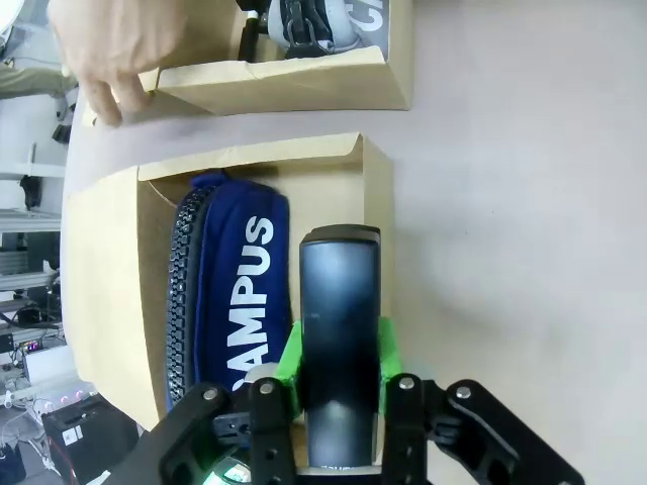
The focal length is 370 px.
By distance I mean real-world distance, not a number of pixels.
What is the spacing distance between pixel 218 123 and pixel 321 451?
0.944ft

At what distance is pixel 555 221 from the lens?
0.770 ft

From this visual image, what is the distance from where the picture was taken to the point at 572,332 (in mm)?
232

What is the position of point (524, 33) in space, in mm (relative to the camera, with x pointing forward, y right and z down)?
(232, 166, -178)

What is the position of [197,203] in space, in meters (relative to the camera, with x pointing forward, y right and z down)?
(0.224, -0.081, -0.029)

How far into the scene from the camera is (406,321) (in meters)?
0.271

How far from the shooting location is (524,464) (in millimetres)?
69

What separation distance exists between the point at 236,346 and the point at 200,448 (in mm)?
162

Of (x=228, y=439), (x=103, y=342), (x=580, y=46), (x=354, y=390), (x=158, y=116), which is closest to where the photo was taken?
(x=228, y=439)

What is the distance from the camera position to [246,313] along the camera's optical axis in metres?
0.255

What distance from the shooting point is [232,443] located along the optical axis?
9.6 cm

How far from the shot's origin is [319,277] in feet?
0.385

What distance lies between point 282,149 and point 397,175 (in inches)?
4.06

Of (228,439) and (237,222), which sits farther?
(237,222)

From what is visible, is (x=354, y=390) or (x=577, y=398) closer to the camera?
(x=354, y=390)

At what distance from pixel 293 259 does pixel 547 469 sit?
24.3 cm

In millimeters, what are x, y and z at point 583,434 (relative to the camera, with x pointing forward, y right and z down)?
(226, 223, 159)

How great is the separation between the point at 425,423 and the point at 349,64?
0.184 metres

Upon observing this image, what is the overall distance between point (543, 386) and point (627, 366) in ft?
0.265

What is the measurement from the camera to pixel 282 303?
283 mm

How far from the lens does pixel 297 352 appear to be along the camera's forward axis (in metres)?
0.126

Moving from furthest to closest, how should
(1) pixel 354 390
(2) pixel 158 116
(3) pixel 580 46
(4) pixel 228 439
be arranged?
1. (2) pixel 158 116
2. (3) pixel 580 46
3. (1) pixel 354 390
4. (4) pixel 228 439

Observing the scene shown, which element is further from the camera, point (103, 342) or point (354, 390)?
point (103, 342)
